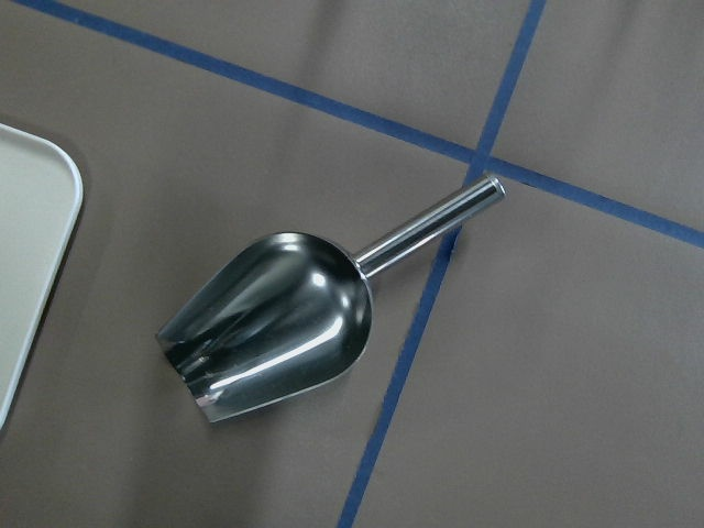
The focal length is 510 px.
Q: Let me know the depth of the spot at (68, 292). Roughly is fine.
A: approximately 337 mm
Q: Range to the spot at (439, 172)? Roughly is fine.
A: approximately 333 mm
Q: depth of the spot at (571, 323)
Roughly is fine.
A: approximately 338 mm
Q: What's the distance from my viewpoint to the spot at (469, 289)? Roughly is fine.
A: approximately 337 mm
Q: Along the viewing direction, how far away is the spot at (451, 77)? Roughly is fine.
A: approximately 331 mm
